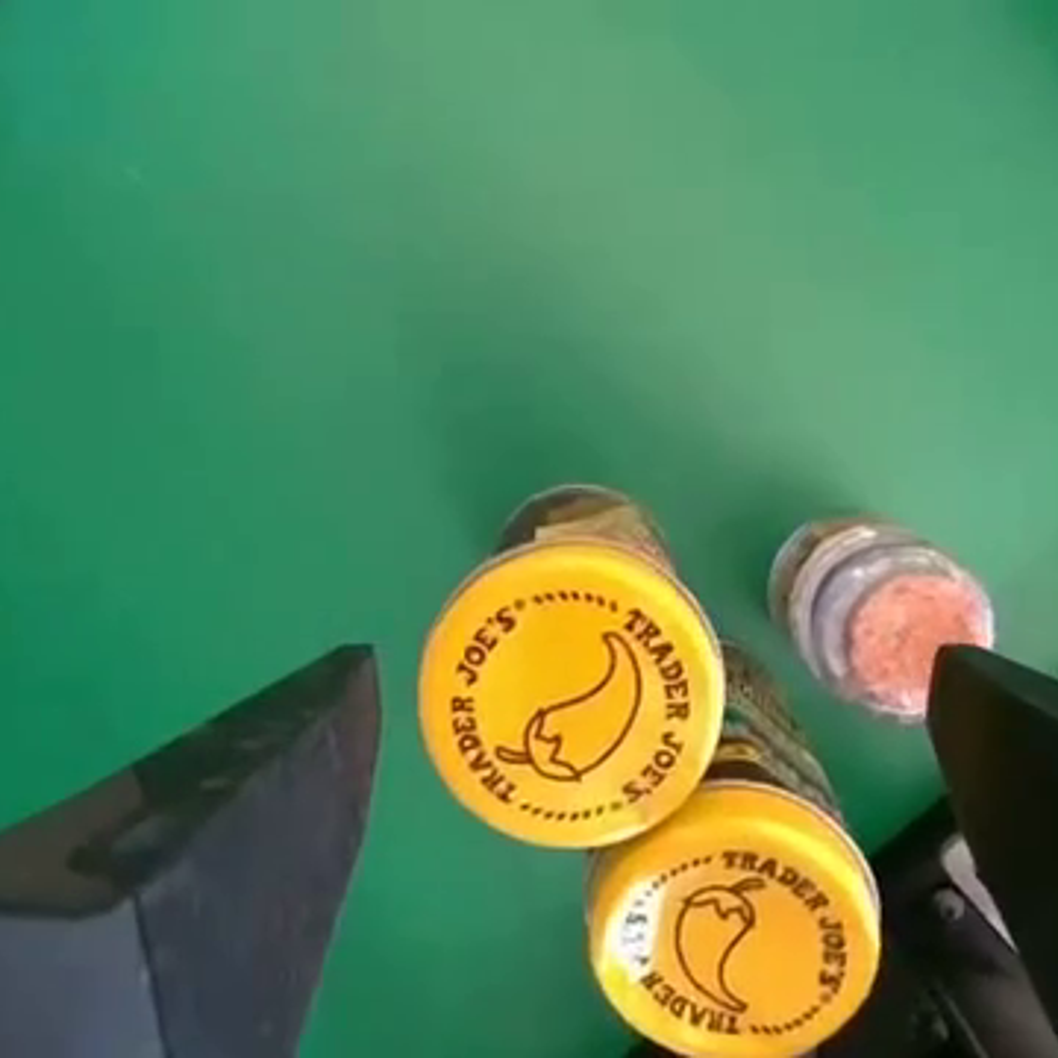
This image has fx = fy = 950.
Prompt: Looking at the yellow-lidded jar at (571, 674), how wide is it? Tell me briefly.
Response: 4.5cm, roughly.

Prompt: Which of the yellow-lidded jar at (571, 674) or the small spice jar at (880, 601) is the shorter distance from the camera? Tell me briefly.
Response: The yellow-lidded jar, it seems.

